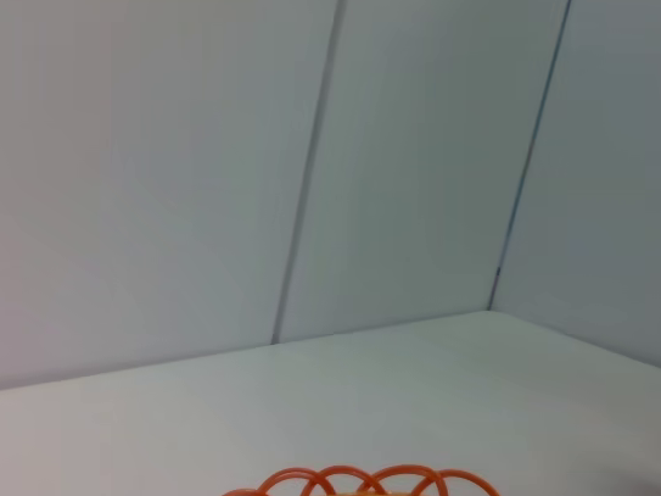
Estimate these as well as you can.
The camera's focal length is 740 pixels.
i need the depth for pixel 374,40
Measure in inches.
24.2
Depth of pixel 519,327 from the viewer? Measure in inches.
35.0
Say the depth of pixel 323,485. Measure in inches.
12.1
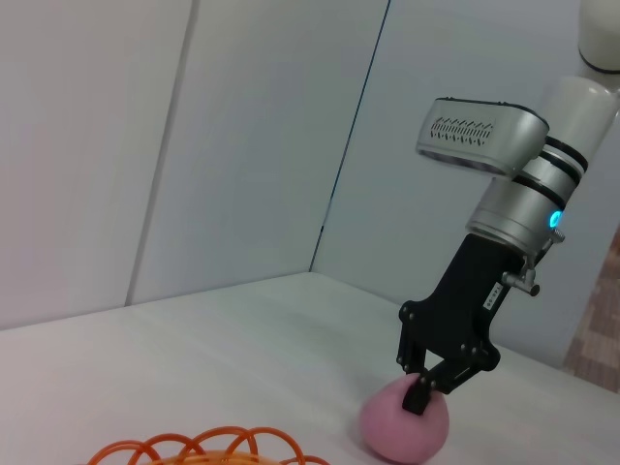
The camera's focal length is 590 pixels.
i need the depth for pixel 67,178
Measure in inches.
18.9
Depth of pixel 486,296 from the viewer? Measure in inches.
16.7
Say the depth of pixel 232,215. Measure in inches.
27.6
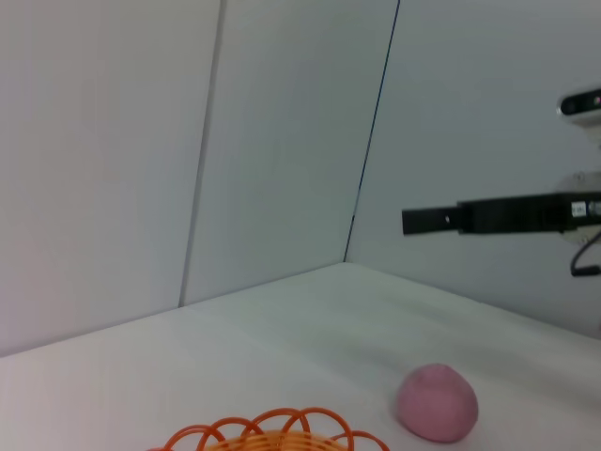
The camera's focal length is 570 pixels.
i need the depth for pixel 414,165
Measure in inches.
35.7
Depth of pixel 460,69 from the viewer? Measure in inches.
33.8
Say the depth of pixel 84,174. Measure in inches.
18.9
